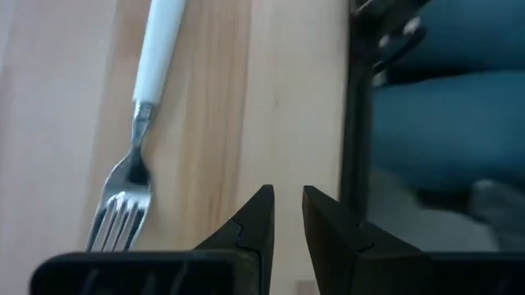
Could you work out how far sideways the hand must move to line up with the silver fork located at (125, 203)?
3.3 in left
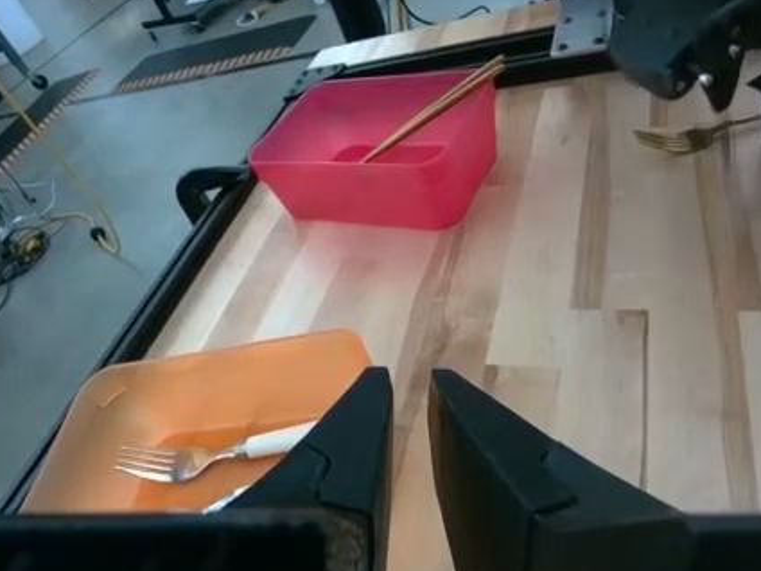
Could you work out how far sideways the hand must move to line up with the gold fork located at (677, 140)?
8.7 in right
